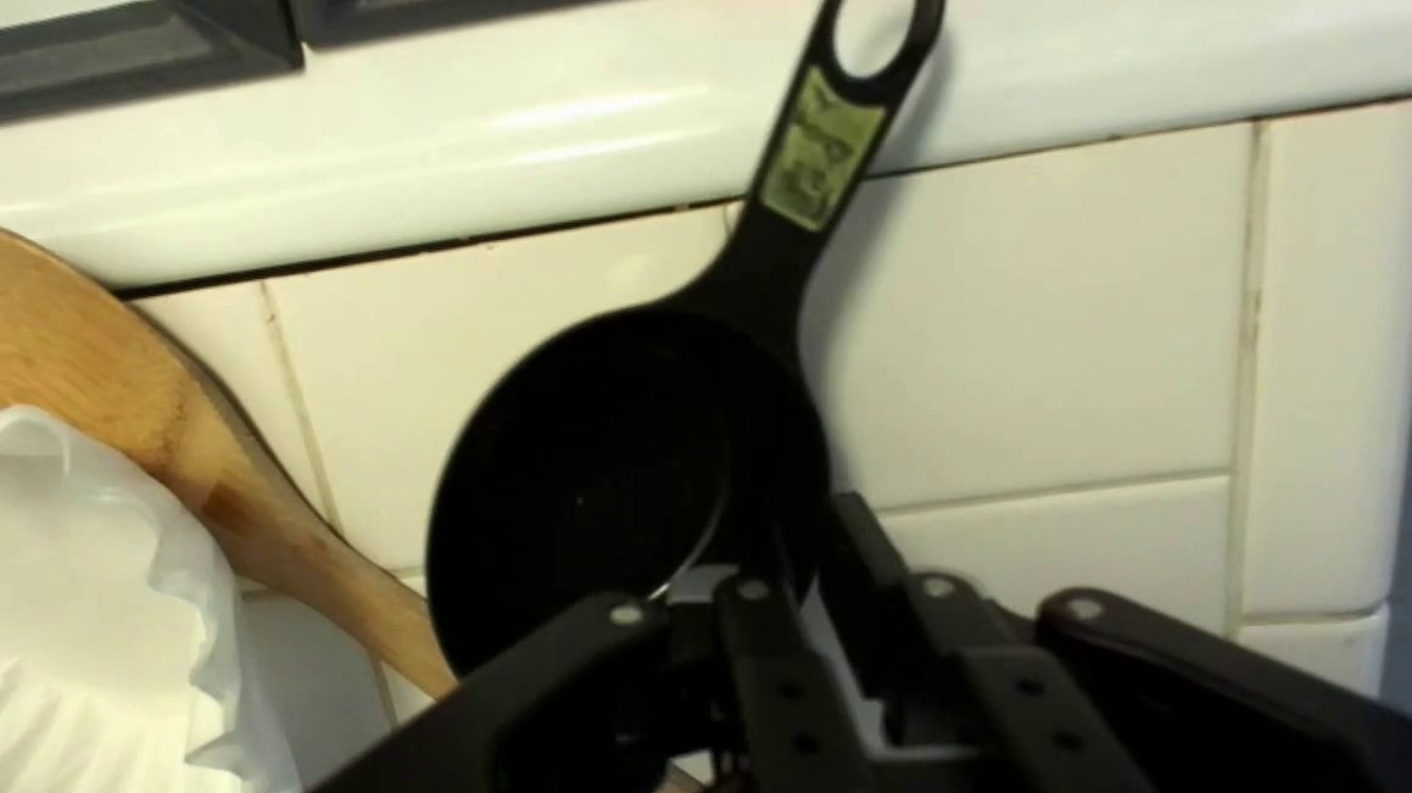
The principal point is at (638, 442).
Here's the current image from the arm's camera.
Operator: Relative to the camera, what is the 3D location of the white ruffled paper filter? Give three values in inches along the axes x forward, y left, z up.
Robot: (9.6, 6.0, -3.2)
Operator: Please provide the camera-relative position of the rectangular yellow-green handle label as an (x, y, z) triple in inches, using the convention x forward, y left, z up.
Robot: (7.2, -1.5, 2.5)
